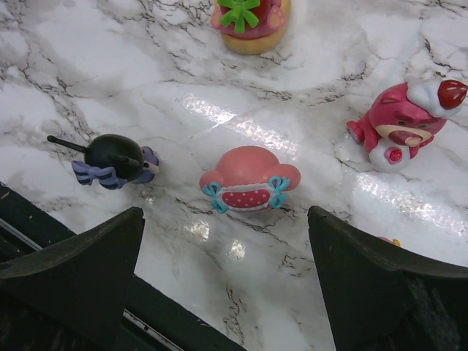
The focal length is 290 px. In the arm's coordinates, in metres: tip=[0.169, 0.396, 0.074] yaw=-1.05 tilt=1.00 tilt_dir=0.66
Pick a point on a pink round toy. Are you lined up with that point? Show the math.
Pink round toy: at (248, 180)
Spot straight below the gripper: (230, 214)
Error right in the image ~ 0.012 m
Error up in the image ~ 0.017 m
Image right, in the arm's axes = (cos(yaw), sin(yaw)) = (cos(-1.05), sin(-1.05)) = (0.498, -0.867)
Image up, in the arm's axes = (-sin(yaw), cos(yaw)) = (0.867, 0.498)
Move = error right * image right + error up * image up = 0.012 * (0.498, -0.867) + 0.017 * (0.867, 0.498) = (0.021, -0.002) m
New position = tip + move = (0.169, 0.396) + (0.021, -0.002) = (0.190, 0.394) m
Length of the move = sqrt(0.021**2 + (-0.002)**2) = 0.021 m
Lined up (within 0.02 m)? 0.021 >= 0.02, so no
